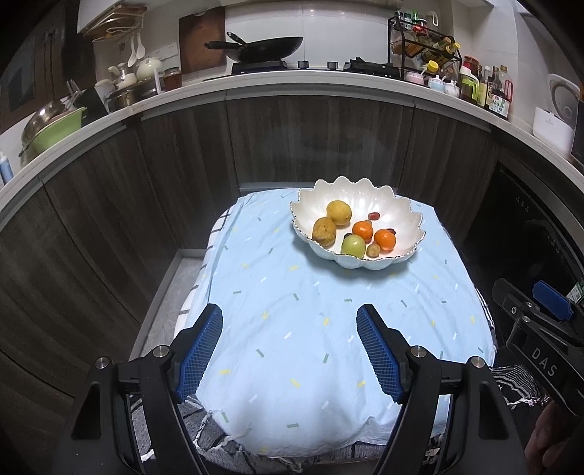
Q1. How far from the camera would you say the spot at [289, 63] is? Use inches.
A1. 33.2

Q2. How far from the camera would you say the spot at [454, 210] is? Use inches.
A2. 29.2

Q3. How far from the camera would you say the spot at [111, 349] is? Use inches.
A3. 20.6

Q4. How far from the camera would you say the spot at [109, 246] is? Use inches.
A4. 22.1

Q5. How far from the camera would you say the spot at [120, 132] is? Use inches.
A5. 20.8

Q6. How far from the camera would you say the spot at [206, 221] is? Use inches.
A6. 35.6

